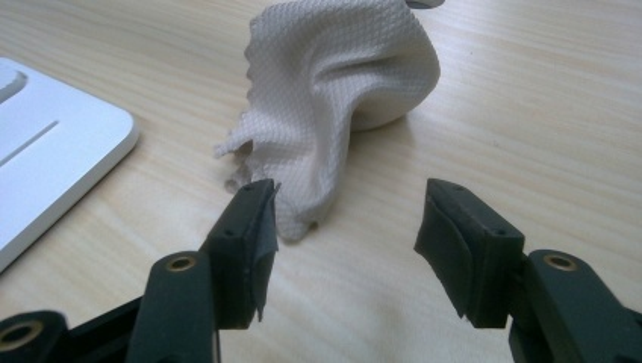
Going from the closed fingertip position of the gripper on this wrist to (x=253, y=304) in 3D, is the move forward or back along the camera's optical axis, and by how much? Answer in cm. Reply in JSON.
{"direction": "back", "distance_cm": 3.9}

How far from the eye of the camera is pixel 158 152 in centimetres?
18.5

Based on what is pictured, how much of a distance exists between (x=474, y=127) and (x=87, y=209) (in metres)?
0.215

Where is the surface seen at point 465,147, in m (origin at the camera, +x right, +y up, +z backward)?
(0.081, 0.019, -0.184)

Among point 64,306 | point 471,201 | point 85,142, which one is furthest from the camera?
point 85,142

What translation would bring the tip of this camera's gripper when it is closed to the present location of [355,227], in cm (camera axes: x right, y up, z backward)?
(0.8, -1.5, -4.5)

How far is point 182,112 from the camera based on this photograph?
20.3 cm

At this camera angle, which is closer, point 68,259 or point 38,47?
point 68,259

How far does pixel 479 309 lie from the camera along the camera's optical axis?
72 millimetres

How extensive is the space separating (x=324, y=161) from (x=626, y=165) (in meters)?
0.164

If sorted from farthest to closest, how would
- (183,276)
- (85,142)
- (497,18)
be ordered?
(497,18), (85,142), (183,276)

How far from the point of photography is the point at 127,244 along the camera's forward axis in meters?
0.153

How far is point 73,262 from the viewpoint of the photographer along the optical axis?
14.9cm

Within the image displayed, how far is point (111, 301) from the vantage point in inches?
5.45

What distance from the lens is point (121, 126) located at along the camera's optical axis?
181 mm

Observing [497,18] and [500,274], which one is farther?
[497,18]

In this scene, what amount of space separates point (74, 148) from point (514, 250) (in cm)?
20.0

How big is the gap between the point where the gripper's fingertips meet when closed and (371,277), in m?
0.049

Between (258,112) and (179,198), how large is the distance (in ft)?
0.196

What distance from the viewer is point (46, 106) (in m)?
0.186

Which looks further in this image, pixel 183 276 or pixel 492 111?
pixel 492 111

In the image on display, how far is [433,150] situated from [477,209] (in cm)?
11.1

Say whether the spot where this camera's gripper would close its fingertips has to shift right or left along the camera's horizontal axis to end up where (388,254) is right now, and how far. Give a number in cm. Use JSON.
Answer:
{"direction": "right", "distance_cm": 2.2}

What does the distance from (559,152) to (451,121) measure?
0.060m

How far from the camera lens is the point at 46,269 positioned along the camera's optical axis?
147 millimetres

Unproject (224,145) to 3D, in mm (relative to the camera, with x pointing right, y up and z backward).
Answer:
(-50, 19, -174)

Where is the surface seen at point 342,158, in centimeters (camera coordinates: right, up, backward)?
(1.0, 1.1, -15.2)
